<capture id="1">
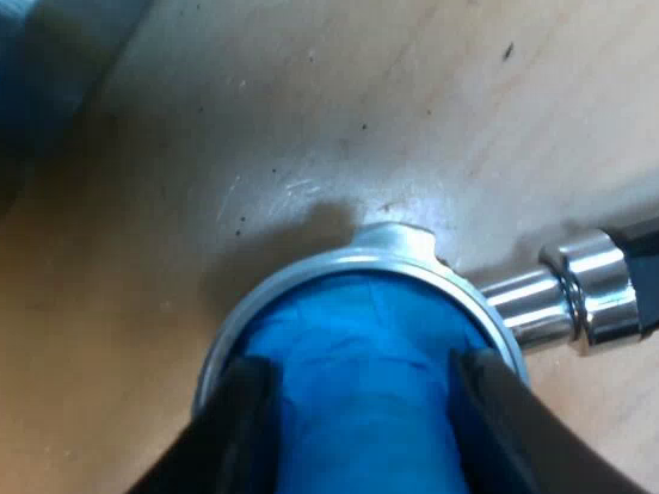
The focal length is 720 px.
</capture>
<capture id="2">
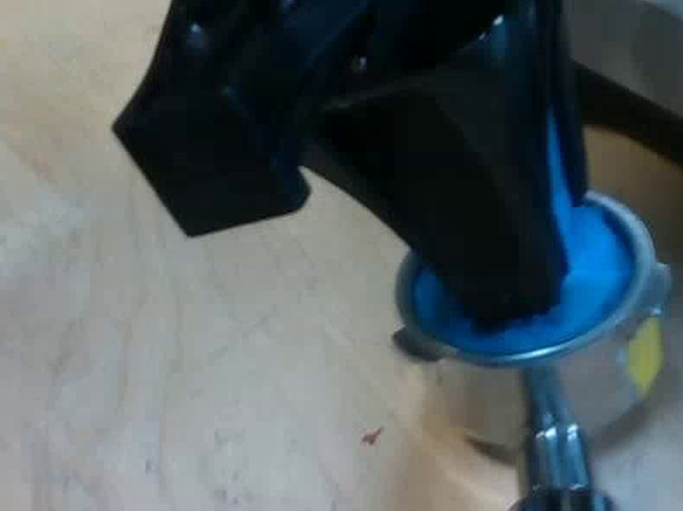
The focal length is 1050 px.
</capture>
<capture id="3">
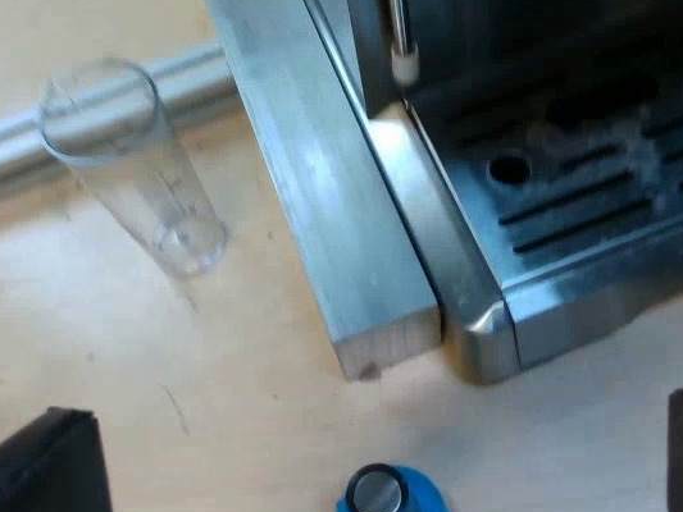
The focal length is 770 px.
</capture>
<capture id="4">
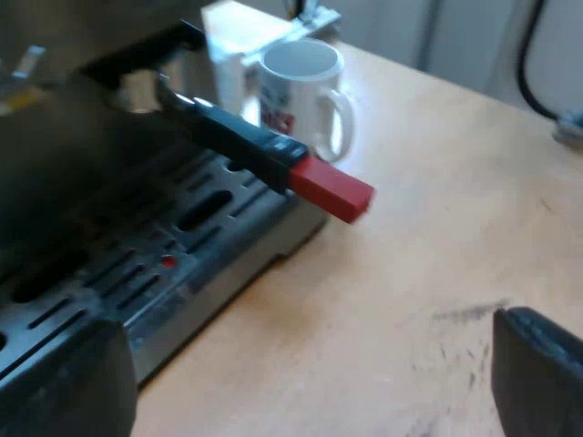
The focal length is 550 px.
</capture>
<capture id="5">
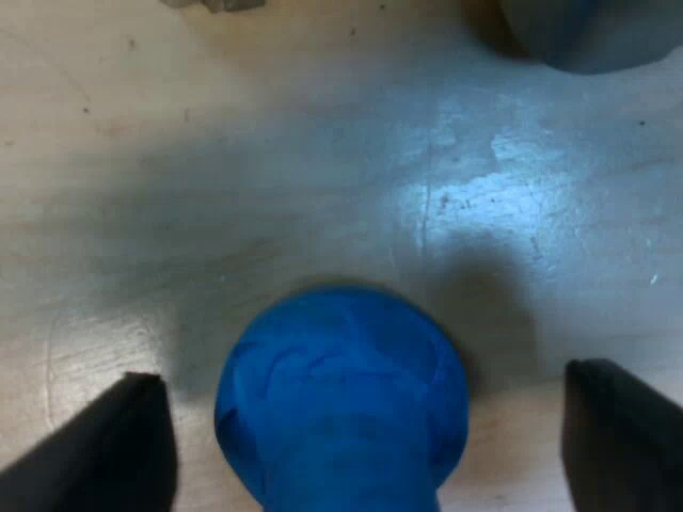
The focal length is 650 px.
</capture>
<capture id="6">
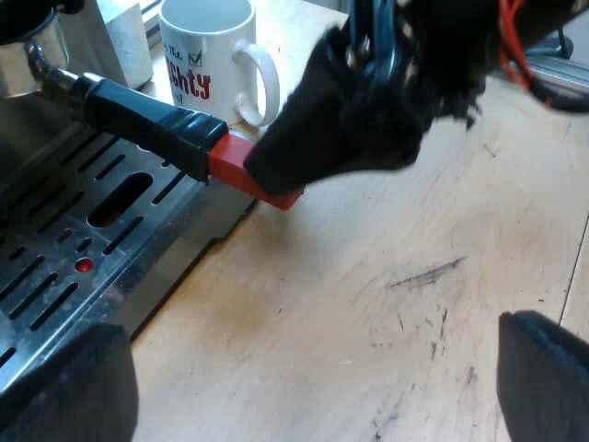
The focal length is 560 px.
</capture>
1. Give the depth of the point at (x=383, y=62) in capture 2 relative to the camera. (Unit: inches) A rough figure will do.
7
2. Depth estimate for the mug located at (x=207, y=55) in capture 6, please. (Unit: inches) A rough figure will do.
18
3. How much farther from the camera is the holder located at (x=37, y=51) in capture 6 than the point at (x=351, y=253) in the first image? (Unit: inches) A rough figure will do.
6
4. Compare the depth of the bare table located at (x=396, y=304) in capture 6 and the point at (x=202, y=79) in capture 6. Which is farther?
point at (x=202, y=79) in capture 6
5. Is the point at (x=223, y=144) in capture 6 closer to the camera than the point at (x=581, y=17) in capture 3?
Yep
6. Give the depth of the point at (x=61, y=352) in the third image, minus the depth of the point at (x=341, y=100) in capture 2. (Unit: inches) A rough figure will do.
10
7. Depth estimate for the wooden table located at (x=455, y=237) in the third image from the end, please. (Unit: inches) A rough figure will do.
20
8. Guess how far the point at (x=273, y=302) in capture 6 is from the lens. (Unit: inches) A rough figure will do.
16
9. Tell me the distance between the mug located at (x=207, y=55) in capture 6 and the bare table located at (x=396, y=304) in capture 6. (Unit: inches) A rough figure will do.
10
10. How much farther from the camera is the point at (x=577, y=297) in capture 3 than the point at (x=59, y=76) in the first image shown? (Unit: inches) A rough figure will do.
8
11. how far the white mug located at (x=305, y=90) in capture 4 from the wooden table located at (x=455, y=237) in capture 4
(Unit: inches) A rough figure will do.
8
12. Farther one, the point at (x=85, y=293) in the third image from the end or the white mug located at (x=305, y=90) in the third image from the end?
white mug located at (x=305, y=90) in the third image from the end
